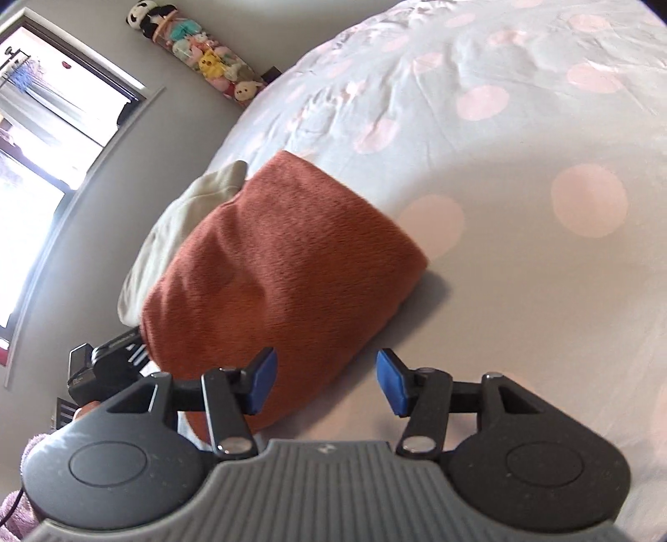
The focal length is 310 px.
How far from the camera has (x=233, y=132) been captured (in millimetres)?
978

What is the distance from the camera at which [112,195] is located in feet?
4.296

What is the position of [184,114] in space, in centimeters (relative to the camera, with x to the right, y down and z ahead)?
(-90.3, -103.9, 159.3)

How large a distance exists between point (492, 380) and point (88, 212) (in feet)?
5.723

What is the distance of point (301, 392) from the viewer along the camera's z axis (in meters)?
0.230

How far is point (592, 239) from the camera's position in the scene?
0.546 ft

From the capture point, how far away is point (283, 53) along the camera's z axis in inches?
62.12

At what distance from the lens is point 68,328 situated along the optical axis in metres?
1.107

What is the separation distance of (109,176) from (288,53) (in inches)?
51.22

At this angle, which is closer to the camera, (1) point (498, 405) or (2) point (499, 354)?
(1) point (498, 405)

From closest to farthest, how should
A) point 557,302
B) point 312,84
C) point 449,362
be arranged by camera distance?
point 557,302 < point 449,362 < point 312,84

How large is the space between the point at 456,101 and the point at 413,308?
271 millimetres

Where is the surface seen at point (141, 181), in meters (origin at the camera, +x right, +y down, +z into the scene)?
(-1.034, -0.553, 1.431)

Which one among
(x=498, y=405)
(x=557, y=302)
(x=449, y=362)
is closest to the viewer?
(x=498, y=405)

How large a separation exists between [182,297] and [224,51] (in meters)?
2.030

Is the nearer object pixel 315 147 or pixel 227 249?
pixel 227 249

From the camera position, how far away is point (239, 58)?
5.248 ft

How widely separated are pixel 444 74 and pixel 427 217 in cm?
26.1

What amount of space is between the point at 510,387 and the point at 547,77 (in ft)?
1.214

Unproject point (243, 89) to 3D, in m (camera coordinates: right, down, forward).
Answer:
(-0.559, -1.250, 1.694)

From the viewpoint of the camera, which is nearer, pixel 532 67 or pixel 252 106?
pixel 532 67

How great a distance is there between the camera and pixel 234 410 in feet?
0.238

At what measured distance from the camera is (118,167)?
1325 millimetres
